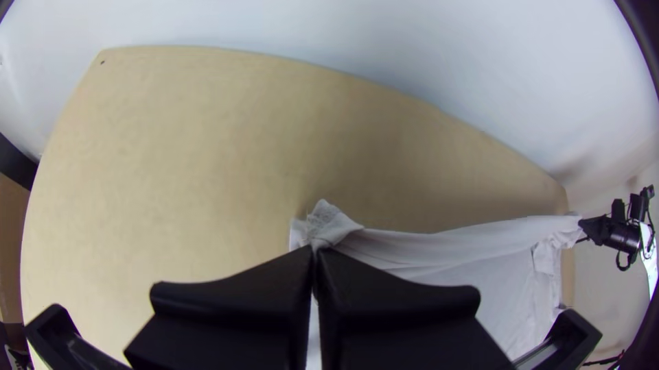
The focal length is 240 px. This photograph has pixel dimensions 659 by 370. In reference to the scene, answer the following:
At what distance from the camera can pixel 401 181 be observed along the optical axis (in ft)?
0.731

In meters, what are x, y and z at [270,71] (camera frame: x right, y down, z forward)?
(-0.045, -0.121, 0.222)

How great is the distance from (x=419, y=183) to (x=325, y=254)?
0.175 metres

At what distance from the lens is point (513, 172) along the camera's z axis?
12.33 inches

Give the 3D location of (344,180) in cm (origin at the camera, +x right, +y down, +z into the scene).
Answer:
(2.6, -0.6, 20.5)

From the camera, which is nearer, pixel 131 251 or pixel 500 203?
pixel 131 251

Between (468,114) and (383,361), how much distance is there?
16.18 inches

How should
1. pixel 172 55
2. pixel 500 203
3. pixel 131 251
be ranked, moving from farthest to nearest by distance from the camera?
pixel 500 203
pixel 172 55
pixel 131 251

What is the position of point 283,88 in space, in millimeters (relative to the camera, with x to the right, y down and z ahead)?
(-30, -99, 220)

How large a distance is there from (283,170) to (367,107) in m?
0.121

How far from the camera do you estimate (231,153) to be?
18.4 centimetres

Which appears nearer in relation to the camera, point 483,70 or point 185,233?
point 185,233

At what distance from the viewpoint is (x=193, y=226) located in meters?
0.158

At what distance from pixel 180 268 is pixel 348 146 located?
176 millimetres

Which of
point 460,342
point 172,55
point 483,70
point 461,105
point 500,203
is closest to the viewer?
point 460,342

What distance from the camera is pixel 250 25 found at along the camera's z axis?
0.665 feet

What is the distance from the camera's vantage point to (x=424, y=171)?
23.7 centimetres

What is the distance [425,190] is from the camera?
22.9cm

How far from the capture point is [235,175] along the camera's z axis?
18.0 centimetres

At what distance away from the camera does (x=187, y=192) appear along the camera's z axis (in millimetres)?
164

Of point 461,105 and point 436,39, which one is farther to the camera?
point 461,105

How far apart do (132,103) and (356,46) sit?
247mm

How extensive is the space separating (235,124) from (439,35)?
241mm
